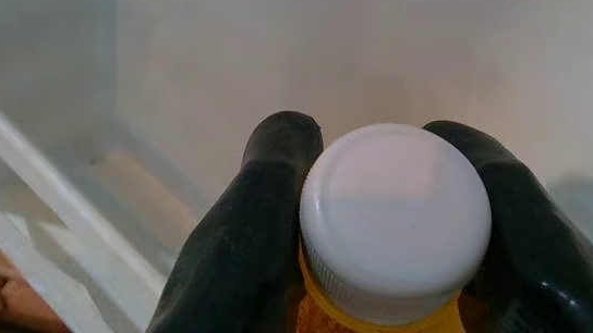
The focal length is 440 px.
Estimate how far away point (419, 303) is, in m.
0.062
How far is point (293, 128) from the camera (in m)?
0.086
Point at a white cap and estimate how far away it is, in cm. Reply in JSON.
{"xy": [396, 219], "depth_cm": 6.3}
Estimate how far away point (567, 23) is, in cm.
11.9
